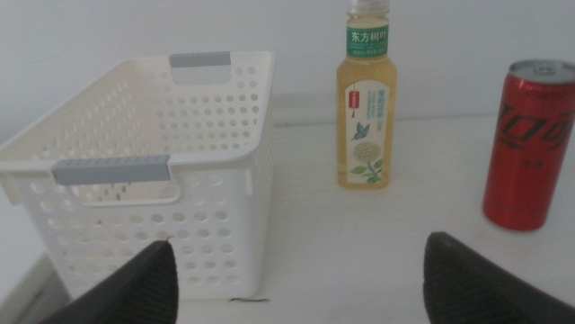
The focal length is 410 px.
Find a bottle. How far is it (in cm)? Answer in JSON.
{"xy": [366, 70], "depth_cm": 39.6}
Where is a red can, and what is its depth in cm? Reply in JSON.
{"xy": [537, 97], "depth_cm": 31.6}
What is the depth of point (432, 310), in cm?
11.3
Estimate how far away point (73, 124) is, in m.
0.363
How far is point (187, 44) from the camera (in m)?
0.575
